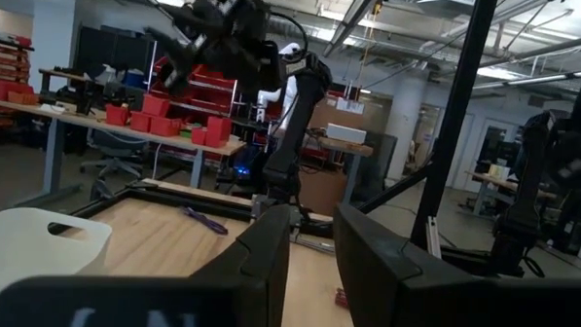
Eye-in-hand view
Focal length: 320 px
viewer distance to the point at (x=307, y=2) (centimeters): 391.6
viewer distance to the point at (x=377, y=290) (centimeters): 7.1
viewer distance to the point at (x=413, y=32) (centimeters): 403.1
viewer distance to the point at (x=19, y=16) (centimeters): 441.8
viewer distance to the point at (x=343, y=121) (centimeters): 248.8
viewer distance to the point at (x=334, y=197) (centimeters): 234.4
